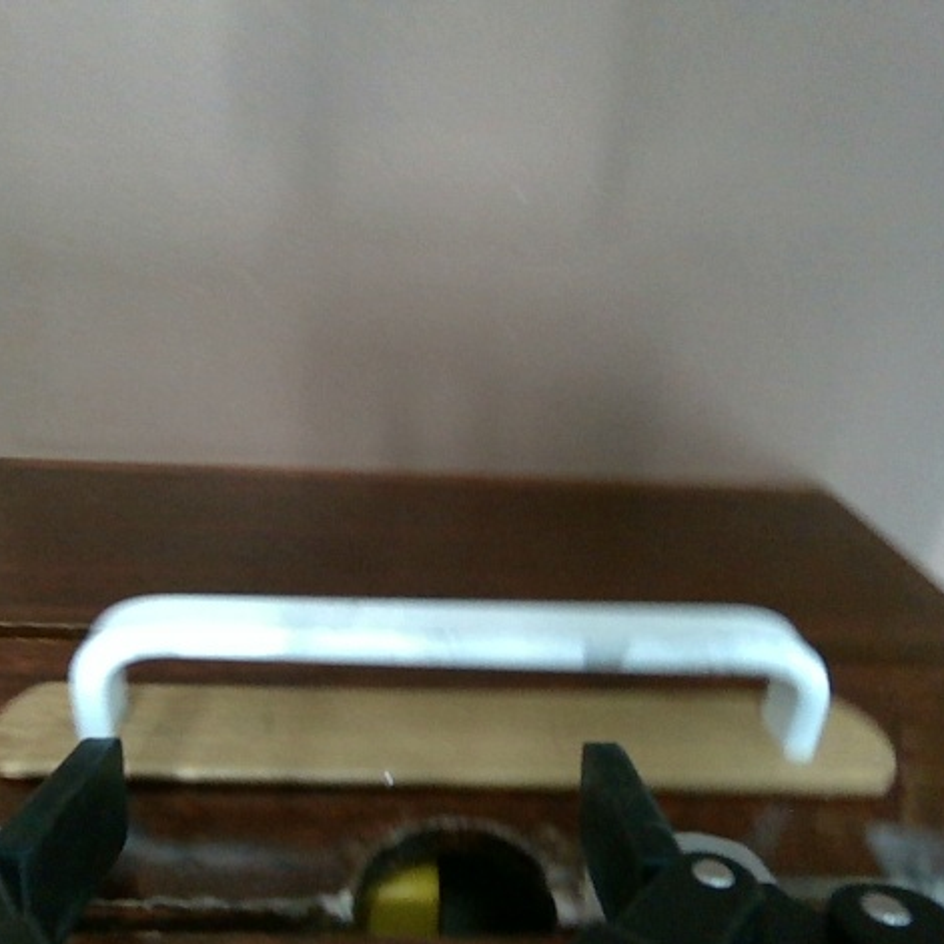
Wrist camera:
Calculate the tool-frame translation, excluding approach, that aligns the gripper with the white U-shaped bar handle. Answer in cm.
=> 1.0 cm to the right and 3.3 cm up.
